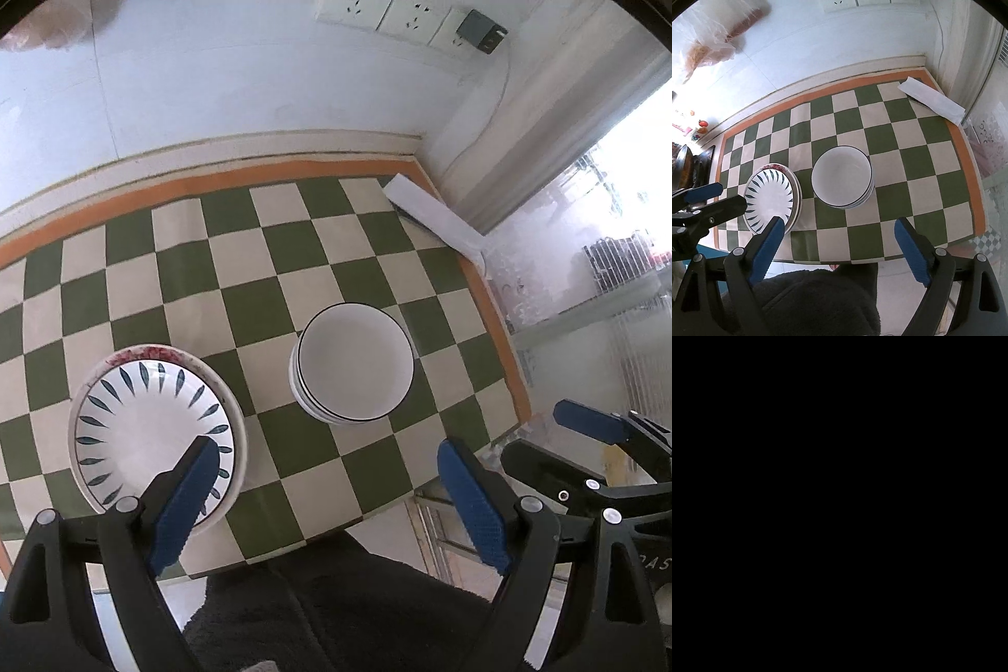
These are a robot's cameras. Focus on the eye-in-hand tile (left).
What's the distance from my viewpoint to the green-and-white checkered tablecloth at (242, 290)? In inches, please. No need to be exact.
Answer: 15 inches.
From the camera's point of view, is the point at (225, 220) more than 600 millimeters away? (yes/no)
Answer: No.
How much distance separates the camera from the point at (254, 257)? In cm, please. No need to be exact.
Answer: 40 centimeters.
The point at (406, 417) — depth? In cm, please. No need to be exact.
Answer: 39 centimeters.
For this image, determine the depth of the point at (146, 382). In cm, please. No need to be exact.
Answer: 29 centimeters.
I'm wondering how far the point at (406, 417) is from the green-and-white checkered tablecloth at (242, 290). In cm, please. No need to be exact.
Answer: 26 centimeters.
